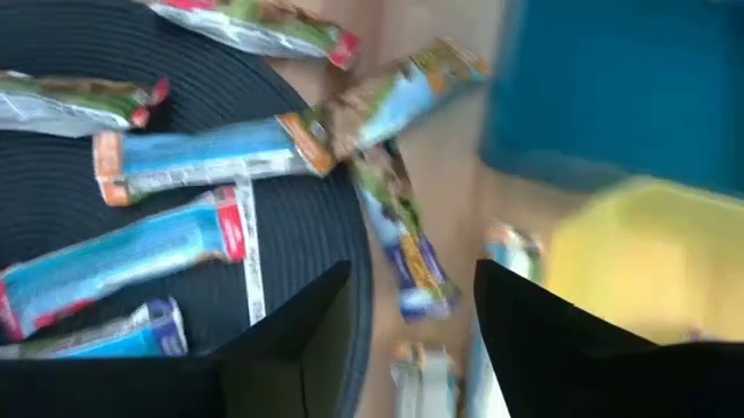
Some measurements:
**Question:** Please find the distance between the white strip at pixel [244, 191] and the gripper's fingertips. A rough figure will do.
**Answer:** Approximately 14 cm.

